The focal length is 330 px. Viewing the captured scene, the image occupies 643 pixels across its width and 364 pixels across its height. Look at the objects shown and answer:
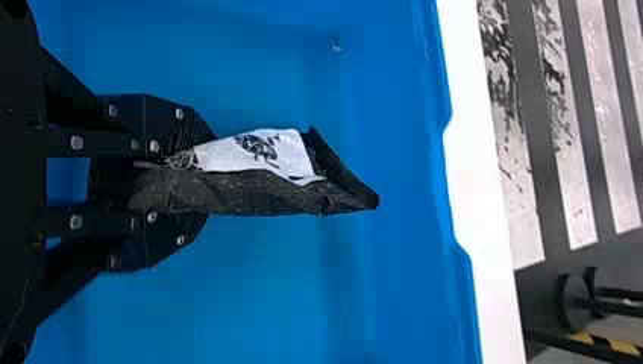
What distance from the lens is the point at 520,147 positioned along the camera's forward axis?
72.12 inches

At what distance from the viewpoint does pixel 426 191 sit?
211mm

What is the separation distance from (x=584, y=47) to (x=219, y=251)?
128.22 inches

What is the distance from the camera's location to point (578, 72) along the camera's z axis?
2.37 metres

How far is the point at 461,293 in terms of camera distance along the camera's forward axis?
20.2cm

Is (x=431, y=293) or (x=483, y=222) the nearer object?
(x=431, y=293)

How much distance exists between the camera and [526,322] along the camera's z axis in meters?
1.68

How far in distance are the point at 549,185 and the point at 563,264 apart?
477mm

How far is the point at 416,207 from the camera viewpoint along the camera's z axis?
217mm

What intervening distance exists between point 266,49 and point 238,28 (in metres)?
0.02

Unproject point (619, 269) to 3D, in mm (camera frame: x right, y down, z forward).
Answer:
(2138, 637, 2337)

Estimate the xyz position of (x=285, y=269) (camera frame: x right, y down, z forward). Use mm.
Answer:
(-24, 59, 219)

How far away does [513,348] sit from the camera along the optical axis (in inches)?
13.27

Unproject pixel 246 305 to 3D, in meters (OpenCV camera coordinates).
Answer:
(-0.047, 0.078, 0.204)

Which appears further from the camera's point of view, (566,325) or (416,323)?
(566,325)

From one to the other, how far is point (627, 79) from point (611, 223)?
1.45 metres

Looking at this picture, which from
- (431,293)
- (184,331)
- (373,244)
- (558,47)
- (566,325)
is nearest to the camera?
(184,331)

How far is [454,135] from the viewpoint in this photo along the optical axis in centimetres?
32.4

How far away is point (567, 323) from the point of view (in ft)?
6.03

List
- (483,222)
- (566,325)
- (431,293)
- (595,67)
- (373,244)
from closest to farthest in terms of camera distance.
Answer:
(431,293)
(373,244)
(483,222)
(566,325)
(595,67)

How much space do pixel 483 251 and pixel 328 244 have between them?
18.4cm

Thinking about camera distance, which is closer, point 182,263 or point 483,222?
point 182,263

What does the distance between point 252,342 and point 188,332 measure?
3.9 cm
